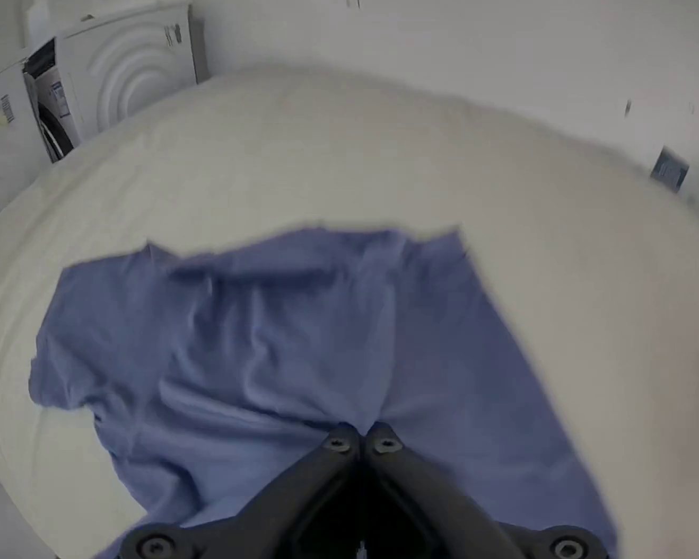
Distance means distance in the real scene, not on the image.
As the crow flies, pixel [339, 176] to pixel [517, 262] is 262 mm.
Out of pixel [192, 57] and pixel [489, 121], the one further from the camera is pixel [192, 57].
From where the picture was taken, pixel [339, 176] is about 408 mm away.
A straight line from pixel [489, 121] to pixel [477, 263] would be 718 mm long.
From the lens, pixel [477, 263] is about 314 mm away.
Pixel [271, 504] is at a depth of 58 mm.
In this photo, of pixel [517, 262] and pixel [552, 57], the more distant one is pixel [552, 57].
Between pixel [271, 504] and pixel [552, 57], the distance is 1170 mm.
